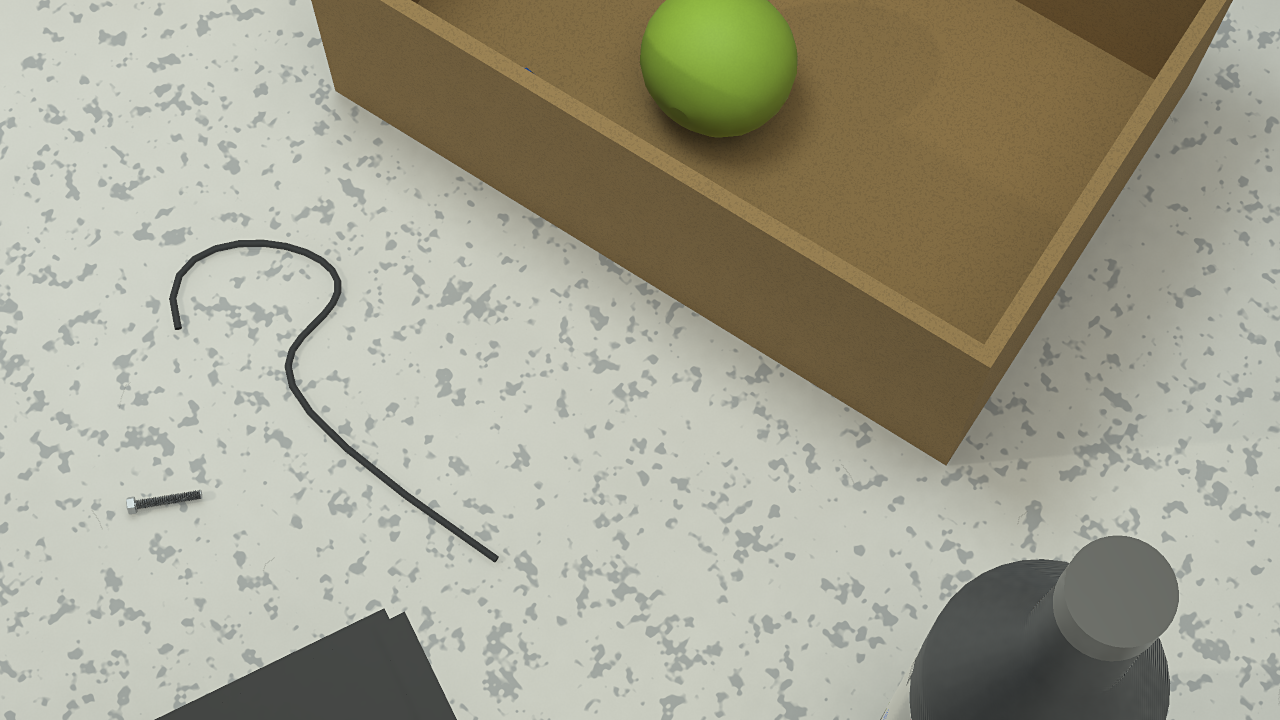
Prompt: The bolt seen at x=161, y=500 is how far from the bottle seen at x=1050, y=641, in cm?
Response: 41.5

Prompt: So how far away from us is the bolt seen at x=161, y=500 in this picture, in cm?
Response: 92.3

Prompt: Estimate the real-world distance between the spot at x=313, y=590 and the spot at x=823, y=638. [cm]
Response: 20.0

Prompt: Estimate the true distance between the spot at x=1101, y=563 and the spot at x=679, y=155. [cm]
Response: 40.2

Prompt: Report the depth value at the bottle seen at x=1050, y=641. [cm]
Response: 63.8

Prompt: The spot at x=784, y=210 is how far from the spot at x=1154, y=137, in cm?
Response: 15.7

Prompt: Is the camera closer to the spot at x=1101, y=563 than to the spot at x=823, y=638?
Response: Yes.

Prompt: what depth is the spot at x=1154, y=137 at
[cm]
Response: 97.1

